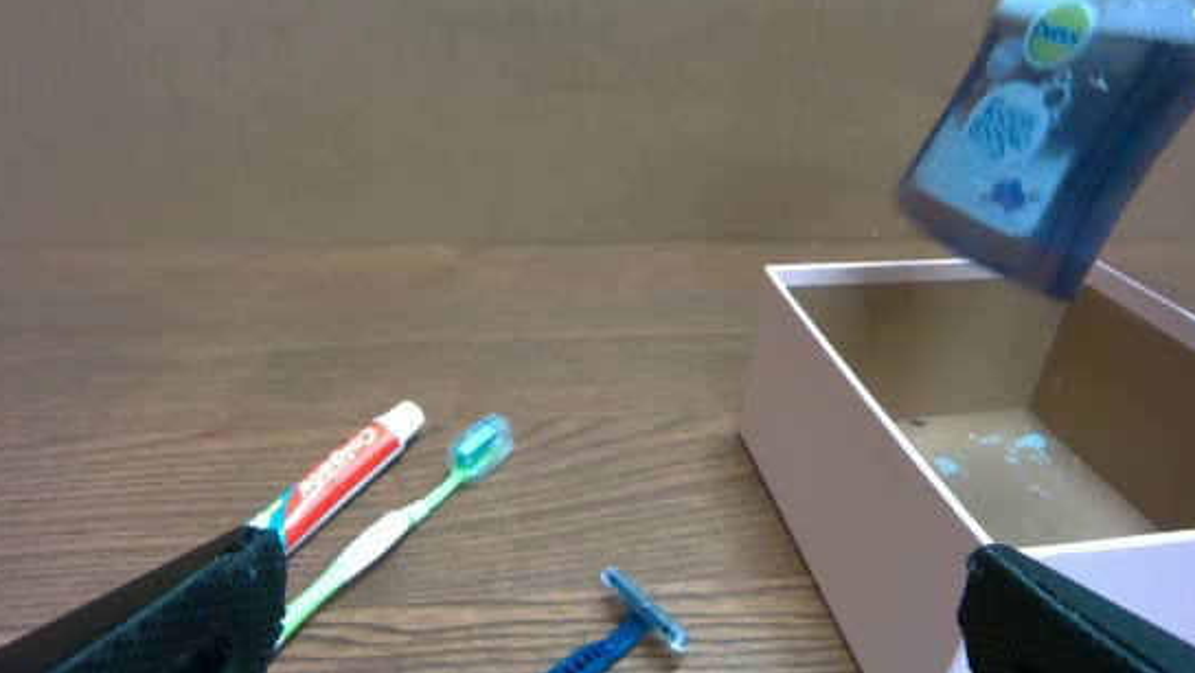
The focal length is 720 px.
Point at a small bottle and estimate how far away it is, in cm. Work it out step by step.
Location: (1112, 44)
Edges: (994, 13), (1169, 138)
Size in pixels = sqrt((1169 - 994)^2 + (138 - 13)^2) = 215 px
Actual size: about 7.0 cm
Distance from the camera = focal length * actual size / size in pixels = 720 * 7.0 / 215 = 23.4 cm
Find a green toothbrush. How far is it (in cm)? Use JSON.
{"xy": [479, 448], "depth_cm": 35.0}
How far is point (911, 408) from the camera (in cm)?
40.7
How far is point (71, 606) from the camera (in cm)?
28.2
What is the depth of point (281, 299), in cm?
51.2
